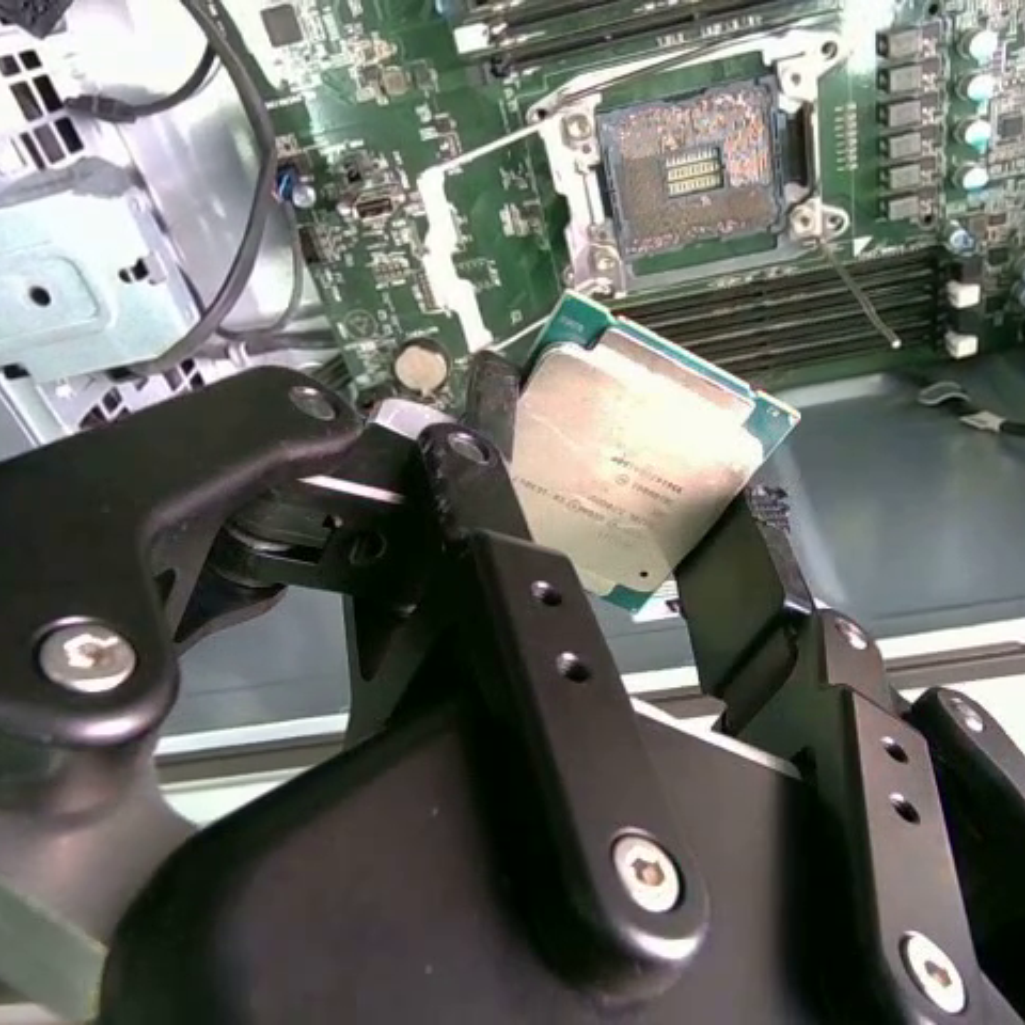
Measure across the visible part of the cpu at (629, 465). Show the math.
True span ≈ 4.1 cm
Endpoints: (517, 403), (719, 515)
Span in pixels = sqrt((719 - 517)^2 + (515 - 403)^2) = 231 px
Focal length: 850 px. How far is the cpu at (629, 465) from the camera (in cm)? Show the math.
Depth = focal length * true span / span in pixels = 850 * 4.1 / 231 = 15.1 cm
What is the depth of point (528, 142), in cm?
28.4
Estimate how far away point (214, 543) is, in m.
0.102
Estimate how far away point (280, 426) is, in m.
0.099
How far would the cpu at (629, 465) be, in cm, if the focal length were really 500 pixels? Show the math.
Depth = focal length * true span / span in pixels = 500 * 4.1 / 231 = 8.9 cm
